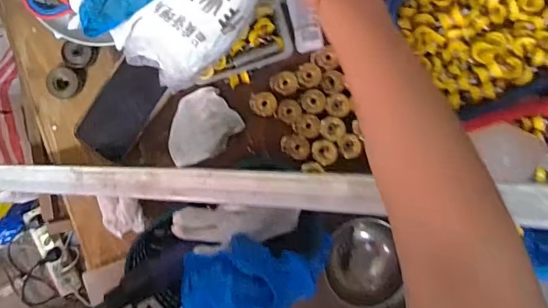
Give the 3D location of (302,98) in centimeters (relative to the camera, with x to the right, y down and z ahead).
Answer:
(3.6, -7.5, 60.1)

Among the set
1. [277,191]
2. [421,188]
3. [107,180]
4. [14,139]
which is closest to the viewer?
[421,188]

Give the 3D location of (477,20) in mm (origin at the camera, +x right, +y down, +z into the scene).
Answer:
(247, -165, 564)

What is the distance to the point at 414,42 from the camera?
0.53m

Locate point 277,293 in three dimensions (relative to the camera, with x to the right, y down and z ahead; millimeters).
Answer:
(2, 153, 529)

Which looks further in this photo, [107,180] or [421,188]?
[107,180]

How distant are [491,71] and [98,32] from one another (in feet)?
1.52

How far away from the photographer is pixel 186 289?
50.7cm

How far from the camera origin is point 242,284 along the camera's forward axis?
52.3cm

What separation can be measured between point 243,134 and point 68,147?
23.5cm

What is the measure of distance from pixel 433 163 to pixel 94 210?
456mm

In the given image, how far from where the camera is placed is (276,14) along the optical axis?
22.15 inches

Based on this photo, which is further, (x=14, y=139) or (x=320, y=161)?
(x=14, y=139)

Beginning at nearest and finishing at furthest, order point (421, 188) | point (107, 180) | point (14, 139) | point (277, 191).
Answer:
point (421, 188) → point (277, 191) → point (107, 180) → point (14, 139)

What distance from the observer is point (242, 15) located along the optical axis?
506 mm

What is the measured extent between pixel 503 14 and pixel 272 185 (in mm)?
358

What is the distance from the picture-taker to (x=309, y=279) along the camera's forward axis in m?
0.55

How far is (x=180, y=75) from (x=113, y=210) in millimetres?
208

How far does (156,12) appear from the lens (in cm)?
47.8

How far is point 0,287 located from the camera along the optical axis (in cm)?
109.7

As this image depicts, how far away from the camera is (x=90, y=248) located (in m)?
0.61

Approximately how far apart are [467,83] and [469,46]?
48mm

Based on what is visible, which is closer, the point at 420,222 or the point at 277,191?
the point at 420,222
